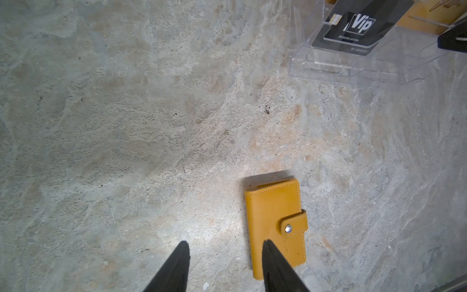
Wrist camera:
What's the approach-axis offset to the card holder @ 275,227 from the fingertips?
around 75 millimetres
What's the approach-axis offset to the black credit card @ 353,28 from the fingertips?
around 158 millimetres
For a straight-on approach to the black credit card @ 353,28, what lateral and vertical repositioning does the gripper need first?
right by 141 millimetres, up by 123 millimetres
So if I just push forward from here, do I pass within 50 millimetres of the card holder @ 275,227?
no
